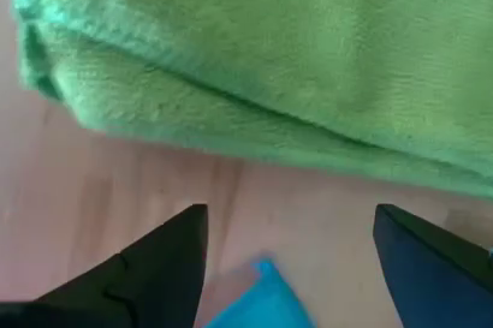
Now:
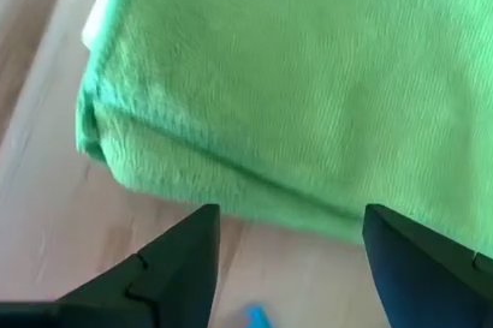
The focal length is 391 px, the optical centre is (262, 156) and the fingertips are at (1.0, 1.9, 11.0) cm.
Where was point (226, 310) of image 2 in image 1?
[229, 265]
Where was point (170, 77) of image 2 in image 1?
out of view
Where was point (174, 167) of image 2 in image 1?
[151, 101]
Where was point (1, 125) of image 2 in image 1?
out of view
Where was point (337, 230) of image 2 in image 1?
[355, 164]
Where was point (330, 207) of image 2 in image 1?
[346, 138]
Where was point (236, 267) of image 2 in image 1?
[238, 212]
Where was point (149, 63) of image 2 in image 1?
out of view
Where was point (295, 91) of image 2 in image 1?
out of view
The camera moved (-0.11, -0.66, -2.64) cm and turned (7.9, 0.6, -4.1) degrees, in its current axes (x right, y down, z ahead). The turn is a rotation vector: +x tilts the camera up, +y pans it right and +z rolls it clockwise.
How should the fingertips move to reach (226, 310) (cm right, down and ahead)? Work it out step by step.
Match in image 1: (229, 265)
Lens distortion: small, but there's too little parallax to triangulate reliably
Estimated depth: about 15.6 cm
Right of the camera = (x - centre x) * depth / focal length = (226 - 262) * 15.6 / 391 = -1.4 cm
Down from the camera = (y - centre y) * depth / focal length = (310 - 156) * 15.6 / 391 = 6.1 cm
Offset = (right, down, depth) - fingertips = (-1.4, 6.1, 15.6) - (1.0, 1.9, 11.0) = (-2.4, 4.2, 4.6) cm
Between the fingers? no
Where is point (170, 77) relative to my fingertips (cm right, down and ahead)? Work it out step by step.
Match in image 1: out of view, so can't triangulate
Estimated depth: about 13.3 cm
Right of the camera = (x - centre x) * depth / focal length = (170 - 262) * 13.3 / 391 = -3.1 cm
Down from the camera = (y - centre y) * depth / focal length = (77 - 156) * 13.3 / 391 = -2.7 cm
Offset = (right, down, depth) - fingertips = (-3.1, -2.7, 13.3) - (1.0, 1.9, 11.0) = (-4.1, -4.6, 2.3) cm
Between the fingers? no
